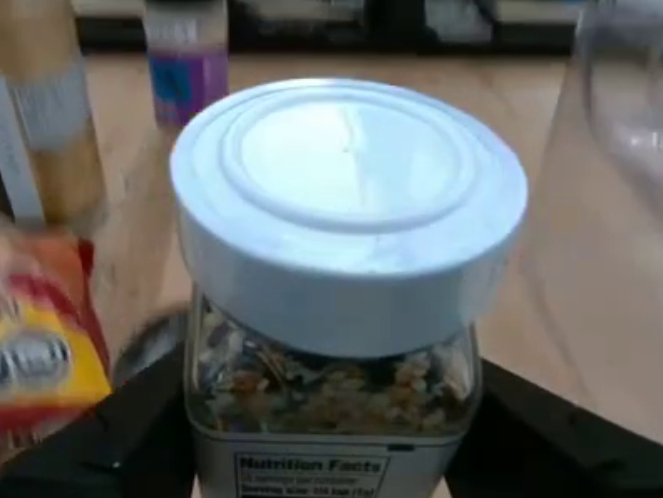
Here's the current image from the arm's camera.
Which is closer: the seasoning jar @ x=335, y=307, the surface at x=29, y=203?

seasoning jar @ x=335, y=307

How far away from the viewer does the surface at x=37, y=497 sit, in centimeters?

3.8

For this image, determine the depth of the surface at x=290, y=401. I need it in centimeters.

6.8

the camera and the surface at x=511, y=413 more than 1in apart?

Yep.

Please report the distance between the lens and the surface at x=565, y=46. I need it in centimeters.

52.0

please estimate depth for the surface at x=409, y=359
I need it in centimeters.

6.8

